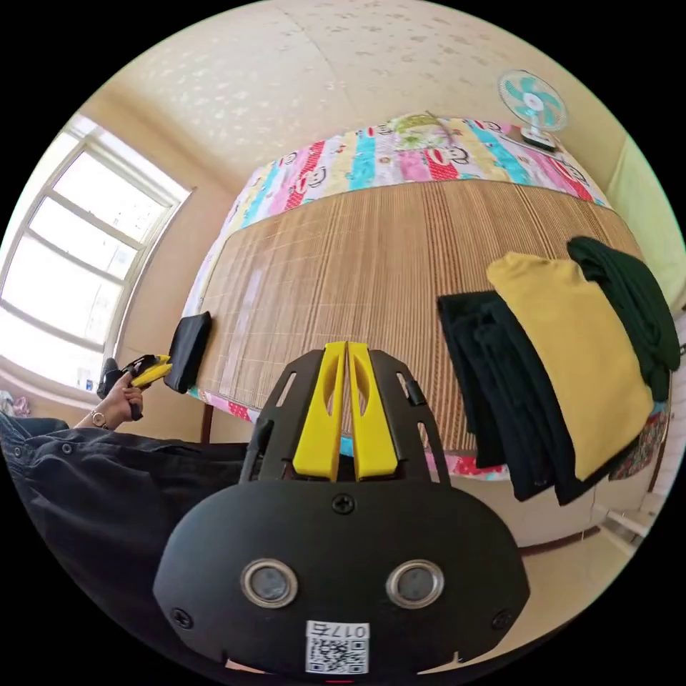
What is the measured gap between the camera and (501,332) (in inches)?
8.52

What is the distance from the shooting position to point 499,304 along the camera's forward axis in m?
0.218

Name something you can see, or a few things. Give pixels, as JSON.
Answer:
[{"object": "window", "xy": [71, 251]}, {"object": "small fan", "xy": [533, 100]}]
